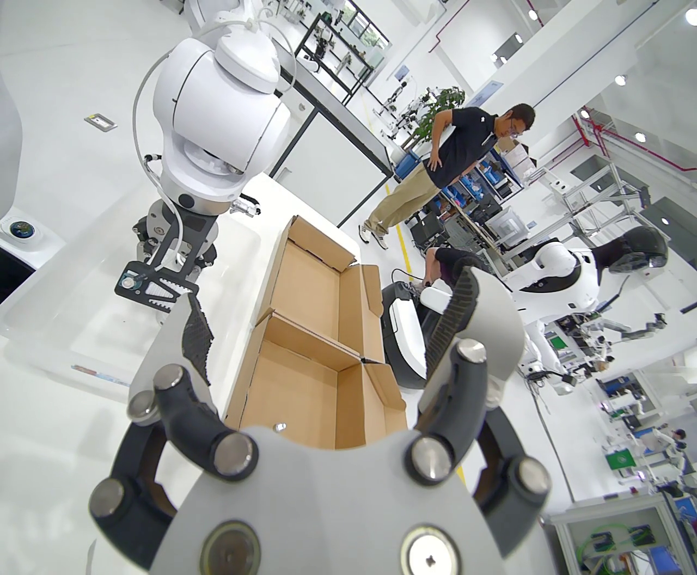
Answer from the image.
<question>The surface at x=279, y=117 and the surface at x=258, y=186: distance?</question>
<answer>approximately 0.567 m</answer>
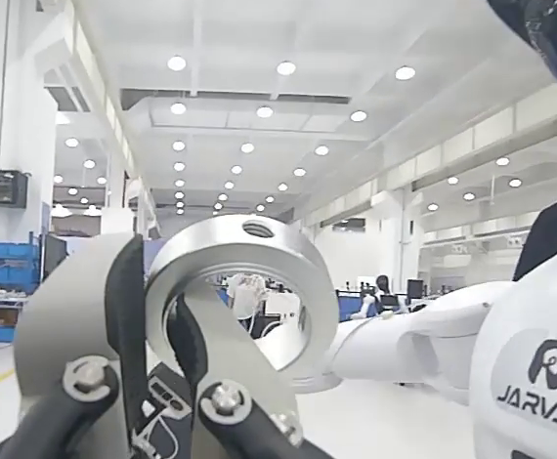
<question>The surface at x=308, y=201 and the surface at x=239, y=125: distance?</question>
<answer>approximately 1.869 m</answer>
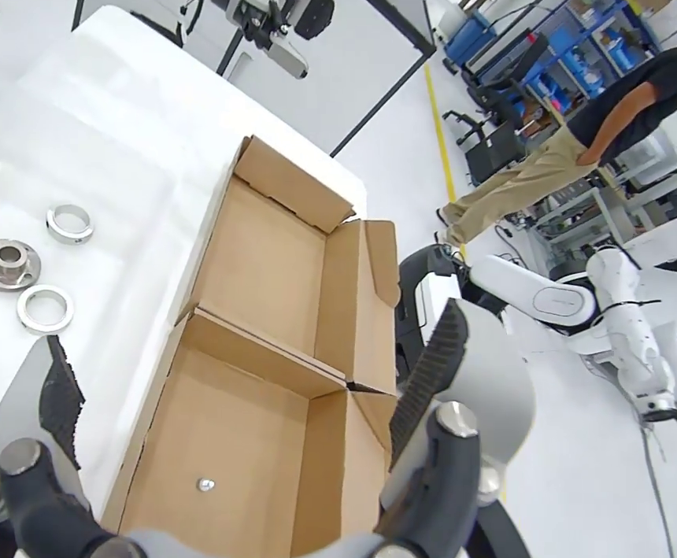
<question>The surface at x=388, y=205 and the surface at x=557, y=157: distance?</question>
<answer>approximately 0.955 m</answer>
